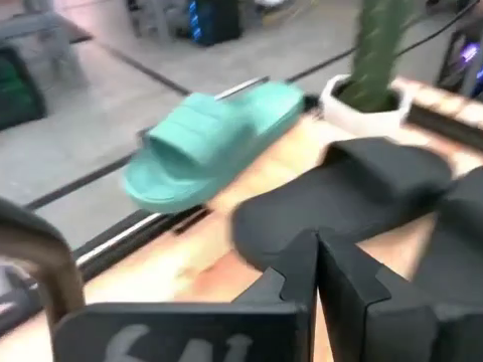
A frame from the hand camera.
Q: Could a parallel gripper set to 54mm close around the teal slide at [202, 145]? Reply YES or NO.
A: NO.
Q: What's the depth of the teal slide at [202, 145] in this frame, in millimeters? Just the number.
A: 316
